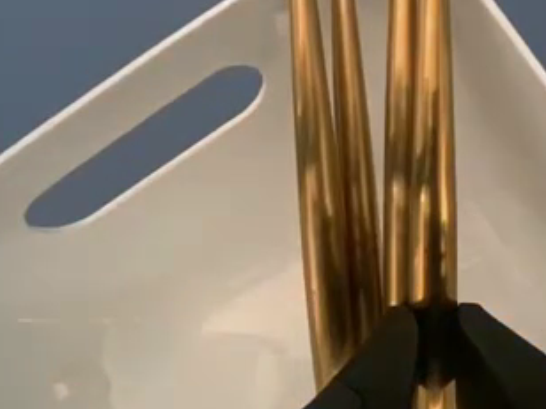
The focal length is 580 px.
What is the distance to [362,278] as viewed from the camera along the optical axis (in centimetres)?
10.5

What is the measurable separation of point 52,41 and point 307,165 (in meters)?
0.150

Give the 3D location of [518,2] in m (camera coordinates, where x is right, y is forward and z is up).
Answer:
(0.077, 0.171, 0.064)

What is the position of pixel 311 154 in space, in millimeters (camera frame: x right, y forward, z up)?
(7, 101, 9)

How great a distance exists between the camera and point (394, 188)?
9.9cm

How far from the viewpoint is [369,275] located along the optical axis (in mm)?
105

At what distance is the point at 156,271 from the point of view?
0.178 m

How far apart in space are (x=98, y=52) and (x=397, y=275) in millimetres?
151

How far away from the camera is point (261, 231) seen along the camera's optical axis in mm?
178

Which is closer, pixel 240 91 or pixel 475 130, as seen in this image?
pixel 475 130

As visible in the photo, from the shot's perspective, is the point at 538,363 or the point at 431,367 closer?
the point at 538,363

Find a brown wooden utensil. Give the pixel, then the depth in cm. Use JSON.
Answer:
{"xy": [429, 115], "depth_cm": 9.4}

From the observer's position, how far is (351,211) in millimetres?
103

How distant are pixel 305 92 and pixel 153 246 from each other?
0.096m

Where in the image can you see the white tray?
(71, 312)

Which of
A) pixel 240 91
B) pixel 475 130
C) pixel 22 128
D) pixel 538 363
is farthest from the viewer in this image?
pixel 22 128

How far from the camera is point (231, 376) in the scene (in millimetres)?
176

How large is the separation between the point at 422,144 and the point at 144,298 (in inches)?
4.26

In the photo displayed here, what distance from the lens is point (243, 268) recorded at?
0.583 ft
